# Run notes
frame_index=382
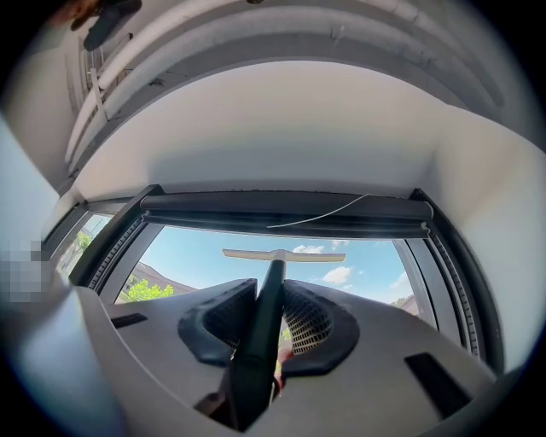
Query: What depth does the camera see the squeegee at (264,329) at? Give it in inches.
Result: 2.7
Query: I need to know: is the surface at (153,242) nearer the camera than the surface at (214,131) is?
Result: No.
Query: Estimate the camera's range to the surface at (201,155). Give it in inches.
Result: 12.4
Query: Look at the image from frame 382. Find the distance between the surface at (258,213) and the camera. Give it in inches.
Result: 10.1
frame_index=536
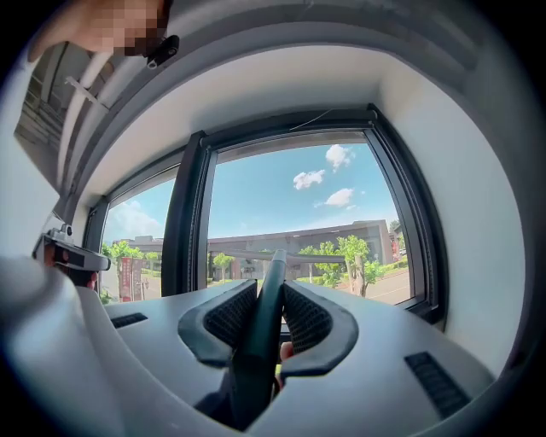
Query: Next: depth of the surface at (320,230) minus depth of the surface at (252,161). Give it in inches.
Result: -5.0
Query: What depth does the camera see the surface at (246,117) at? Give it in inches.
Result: 21.1
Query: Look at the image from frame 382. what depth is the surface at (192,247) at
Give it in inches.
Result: 11.8
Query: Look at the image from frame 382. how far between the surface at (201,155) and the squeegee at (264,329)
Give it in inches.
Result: 15.4
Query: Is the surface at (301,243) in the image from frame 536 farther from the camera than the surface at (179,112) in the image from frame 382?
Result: Yes.
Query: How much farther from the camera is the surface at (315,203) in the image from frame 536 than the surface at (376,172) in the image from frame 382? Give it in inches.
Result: 7.0
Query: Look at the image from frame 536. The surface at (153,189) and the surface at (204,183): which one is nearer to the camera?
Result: surface at (204,183)
